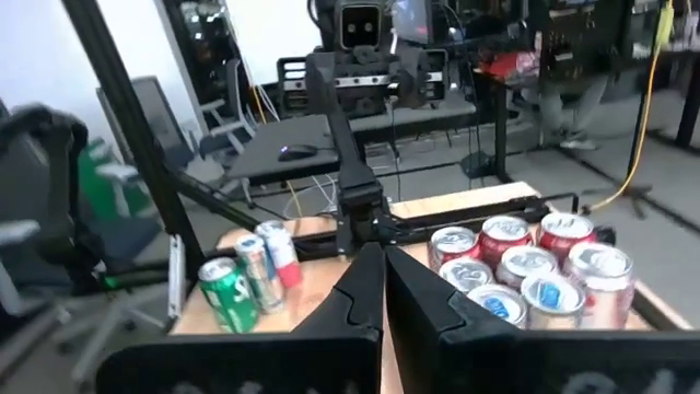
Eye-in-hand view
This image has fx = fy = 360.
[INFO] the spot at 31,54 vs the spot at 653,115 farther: the spot at 653,115
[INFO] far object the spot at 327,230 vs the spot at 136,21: the spot at 136,21
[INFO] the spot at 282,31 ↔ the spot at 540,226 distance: 2.9m
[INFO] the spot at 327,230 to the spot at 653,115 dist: 3.7m
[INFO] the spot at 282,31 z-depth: 2.9m
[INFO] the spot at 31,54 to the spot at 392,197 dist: 2.8m
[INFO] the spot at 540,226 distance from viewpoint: 0.4m
